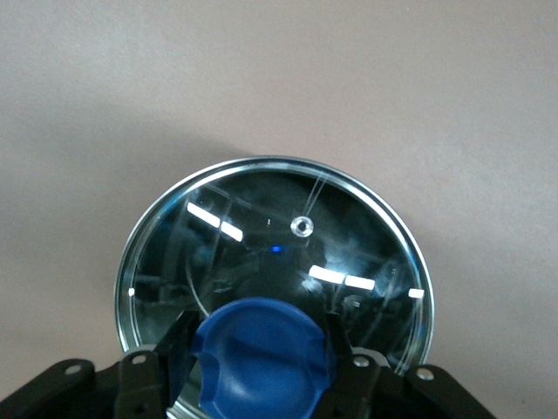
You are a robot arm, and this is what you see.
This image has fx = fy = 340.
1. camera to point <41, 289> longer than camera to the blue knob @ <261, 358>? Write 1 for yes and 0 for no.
1
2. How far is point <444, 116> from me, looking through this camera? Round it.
0.24 m
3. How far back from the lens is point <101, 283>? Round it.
0.28 m
